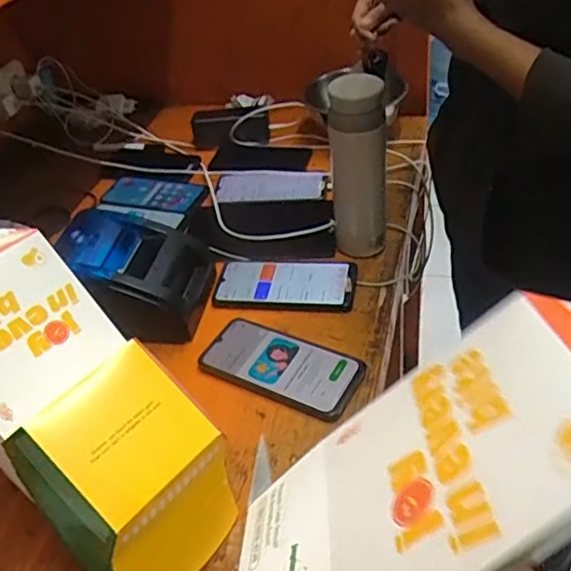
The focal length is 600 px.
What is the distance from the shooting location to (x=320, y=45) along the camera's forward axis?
1.081 metres

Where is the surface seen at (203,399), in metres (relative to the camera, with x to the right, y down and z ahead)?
(-0.088, 0.122, 0.638)

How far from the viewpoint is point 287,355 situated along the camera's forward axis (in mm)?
653

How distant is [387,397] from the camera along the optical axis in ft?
0.846

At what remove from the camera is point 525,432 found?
18.0cm

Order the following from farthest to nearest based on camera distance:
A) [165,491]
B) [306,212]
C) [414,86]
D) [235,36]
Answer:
1. [235,36]
2. [414,86]
3. [306,212]
4. [165,491]

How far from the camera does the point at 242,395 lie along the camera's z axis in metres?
0.627

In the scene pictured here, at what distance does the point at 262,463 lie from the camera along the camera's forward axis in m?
0.313

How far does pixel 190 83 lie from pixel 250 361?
795mm

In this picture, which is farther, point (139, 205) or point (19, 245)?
point (139, 205)

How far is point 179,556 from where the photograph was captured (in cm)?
46.8

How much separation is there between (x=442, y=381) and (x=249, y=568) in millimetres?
106

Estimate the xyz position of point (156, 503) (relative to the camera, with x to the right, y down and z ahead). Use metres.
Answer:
(-0.084, 0.142, 0.390)

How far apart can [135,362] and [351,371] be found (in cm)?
28.4

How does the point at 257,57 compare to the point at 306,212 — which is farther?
the point at 257,57

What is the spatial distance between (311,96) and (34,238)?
0.745 m

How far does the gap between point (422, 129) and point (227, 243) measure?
0.437 metres

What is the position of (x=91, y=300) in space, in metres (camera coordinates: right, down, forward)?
(-0.149, 0.012, 0.457)

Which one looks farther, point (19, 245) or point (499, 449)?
point (19, 245)

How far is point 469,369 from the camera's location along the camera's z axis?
8.87 inches

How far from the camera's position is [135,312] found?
675mm

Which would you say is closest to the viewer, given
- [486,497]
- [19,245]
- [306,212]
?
[486,497]

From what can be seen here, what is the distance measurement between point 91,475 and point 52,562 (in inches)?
7.98
